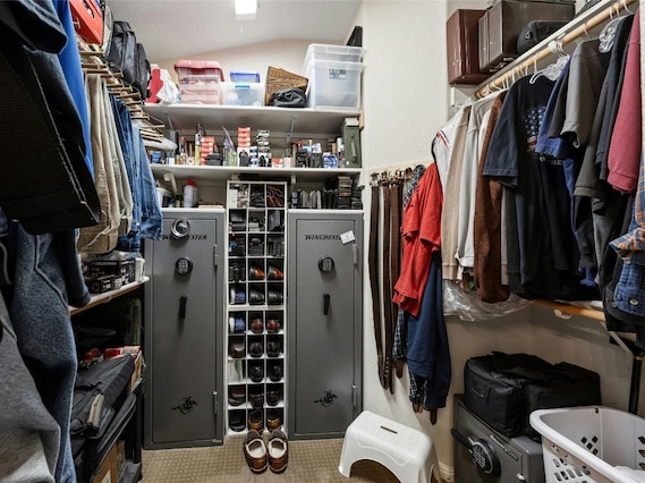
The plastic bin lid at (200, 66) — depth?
That's 229.8 cm.
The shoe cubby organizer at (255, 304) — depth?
That's 236.1 cm.
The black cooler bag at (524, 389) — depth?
That's 149.5 cm.
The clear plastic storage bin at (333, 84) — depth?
That's 233.3 cm.
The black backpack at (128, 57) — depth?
That's 157.3 cm.
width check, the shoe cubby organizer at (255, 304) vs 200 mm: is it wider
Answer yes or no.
yes
